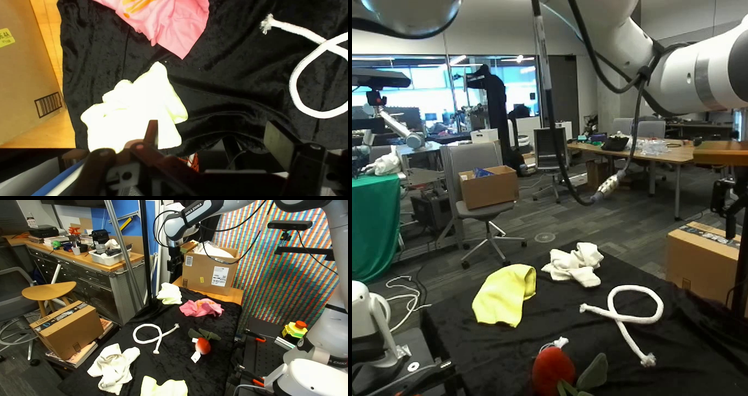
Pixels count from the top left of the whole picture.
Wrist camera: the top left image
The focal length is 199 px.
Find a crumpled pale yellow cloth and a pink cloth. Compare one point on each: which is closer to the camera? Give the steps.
Crumpled pale yellow cloth: pixel (133, 108), depth: about 43.9 cm
Pink cloth: pixel (168, 24), depth: about 39.1 cm
Depths: 39.1 < 43.9
Closer to the camera: pink cloth
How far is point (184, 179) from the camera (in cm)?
8.2
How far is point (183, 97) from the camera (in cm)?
45.1
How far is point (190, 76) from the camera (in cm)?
44.1
